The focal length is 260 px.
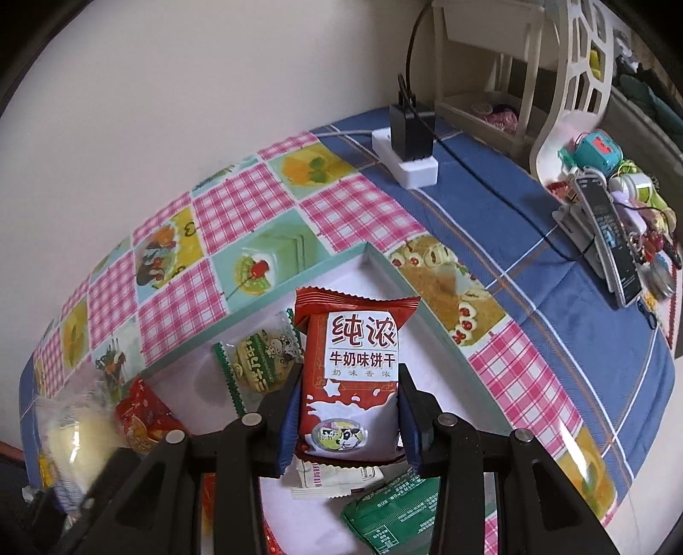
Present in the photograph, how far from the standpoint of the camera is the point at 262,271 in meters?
0.258

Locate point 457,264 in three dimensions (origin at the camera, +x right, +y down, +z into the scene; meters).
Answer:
(0.106, -0.035, 0.232)

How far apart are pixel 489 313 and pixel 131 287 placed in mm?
429

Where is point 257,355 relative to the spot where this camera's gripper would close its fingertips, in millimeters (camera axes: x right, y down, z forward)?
(-69, 6, 61)

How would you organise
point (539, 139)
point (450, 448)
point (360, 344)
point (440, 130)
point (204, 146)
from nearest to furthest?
point (450, 448) < point (360, 344) < point (539, 139) < point (204, 146) < point (440, 130)

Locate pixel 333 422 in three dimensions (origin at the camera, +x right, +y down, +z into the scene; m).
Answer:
(-0.005, 0.047, 0.095)

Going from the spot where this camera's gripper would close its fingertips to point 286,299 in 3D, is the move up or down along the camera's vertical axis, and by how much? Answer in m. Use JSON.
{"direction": "up", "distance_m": 0.037}

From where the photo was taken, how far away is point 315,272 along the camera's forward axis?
0.716 feet

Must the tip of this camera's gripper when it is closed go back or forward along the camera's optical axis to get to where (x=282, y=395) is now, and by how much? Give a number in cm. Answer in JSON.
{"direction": "back", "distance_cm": 3.6}

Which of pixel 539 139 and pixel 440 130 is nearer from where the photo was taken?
pixel 539 139

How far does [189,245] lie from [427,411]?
0.329 metres

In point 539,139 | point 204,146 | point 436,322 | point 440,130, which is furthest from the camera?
point 440,130

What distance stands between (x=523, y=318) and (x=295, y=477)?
0.234 m

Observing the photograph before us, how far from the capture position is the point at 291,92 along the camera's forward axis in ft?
1.046

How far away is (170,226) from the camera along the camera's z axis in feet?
1.012

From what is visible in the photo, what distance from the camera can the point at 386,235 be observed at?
0.838 ft

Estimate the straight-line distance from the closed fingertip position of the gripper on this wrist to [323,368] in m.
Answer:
0.028

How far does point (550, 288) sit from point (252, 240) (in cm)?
32.5

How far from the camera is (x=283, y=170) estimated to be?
334 mm

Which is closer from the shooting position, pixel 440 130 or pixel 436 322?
pixel 436 322

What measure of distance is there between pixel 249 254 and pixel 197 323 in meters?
0.093

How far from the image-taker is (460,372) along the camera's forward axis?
0.570ft

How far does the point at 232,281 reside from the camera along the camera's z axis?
258 mm

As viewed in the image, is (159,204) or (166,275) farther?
(159,204)

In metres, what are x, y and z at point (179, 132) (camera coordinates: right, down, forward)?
(-0.247, -0.250, 0.270)

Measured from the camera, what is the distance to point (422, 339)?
0.653 feet

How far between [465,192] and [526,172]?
0.479 ft
